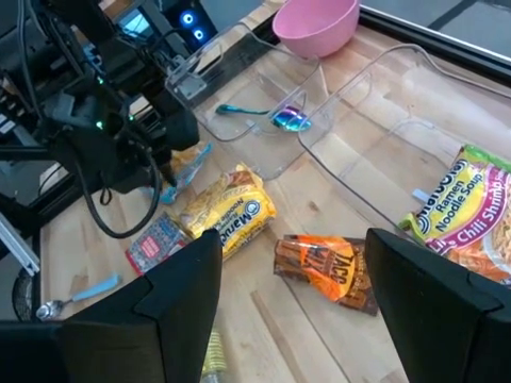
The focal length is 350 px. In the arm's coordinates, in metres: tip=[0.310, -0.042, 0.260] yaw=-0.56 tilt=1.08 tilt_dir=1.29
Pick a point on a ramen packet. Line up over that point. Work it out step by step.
Ramen packet: pixel (320, 261)
Where the gripper would land: (423, 379)
Offset right in the image ≈ -0.073 m
Offset up in the image ≈ 0.116 m
Image right, in the arm's axes = (cos(yaw), sin(yaw)) = (cos(-0.56), sin(-0.56)) = (0.847, -0.531)
Image up, in the arm's axes = (-sin(yaw), cos(yaw)) = (0.531, 0.847)
Move = offset right · image right + offset up · image up = -0.073 · (0.847, -0.531) + 0.116 · (0.531, 0.847) = (0.000, 0.137) m
Target = tip + move = (0.310, -0.042) + (0.000, 0.137) = (0.310, 0.095) m
Length of the move = √(0.000² + 0.137²) = 0.137 m
Already lined up (within 0.02 m)? 0.137 ≥ 0.02, so no
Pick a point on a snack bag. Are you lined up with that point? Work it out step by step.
Snack bag: pixel (494, 212)
Where the gripper would land: (423, 379)
Offset right in the image ≈ 0.097 m
Offset up in the image ≈ 0.117 m
Image right, in the arm's axes = (cos(yaw), sin(yaw)) = (cos(-0.56), sin(-0.56)) = (0.847, -0.531)
Image up, in the arm's axes = (-sin(yaw), cos(yaw)) = (0.531, 0.847)
Move = offset right · image right + offset up · image up = 0.097 · (0.847, -0.531) + 0.117 · (0.531, 0.847) = (0.144, 0.048) m
Target = tip + move = (0.310, -0.042) + (0.144, 0.048) = (0.454, 0.006) m
Length of the move = √(0.144² + 0.048²) = 0.152 m
Lined up (within 0.02 m)? 0.152 ≥ 0.02, so no
